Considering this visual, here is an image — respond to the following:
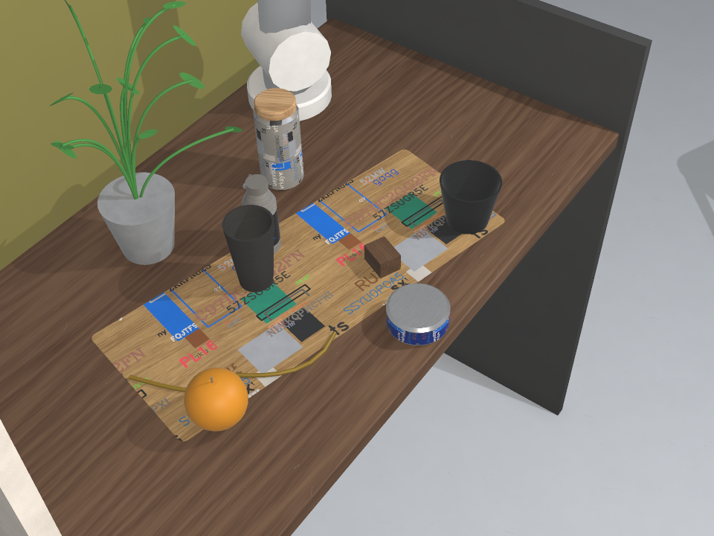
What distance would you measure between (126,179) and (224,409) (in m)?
0.361

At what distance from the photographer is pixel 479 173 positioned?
1.398 meters

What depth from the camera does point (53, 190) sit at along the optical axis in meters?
1.590

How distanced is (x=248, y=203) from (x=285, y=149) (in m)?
0.134

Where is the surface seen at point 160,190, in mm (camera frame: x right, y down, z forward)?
(-274, -108, 1334)

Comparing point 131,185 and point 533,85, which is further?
point 533,85

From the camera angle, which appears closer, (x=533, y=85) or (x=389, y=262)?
(x=389, y=262)

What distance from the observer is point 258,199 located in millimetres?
1304

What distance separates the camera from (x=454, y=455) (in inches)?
81.39

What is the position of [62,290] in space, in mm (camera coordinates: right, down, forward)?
(-411, 32, 1339)

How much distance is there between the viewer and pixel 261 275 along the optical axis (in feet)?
4.274

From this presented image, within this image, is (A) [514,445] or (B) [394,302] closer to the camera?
(B) [394,302]

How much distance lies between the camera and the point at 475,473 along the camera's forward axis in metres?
2.037

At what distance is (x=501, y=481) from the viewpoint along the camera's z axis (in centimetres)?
202.2

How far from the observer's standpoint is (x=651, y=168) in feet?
8.765

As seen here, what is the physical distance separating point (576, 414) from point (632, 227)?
626 mm

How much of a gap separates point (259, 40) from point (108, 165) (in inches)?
14.71
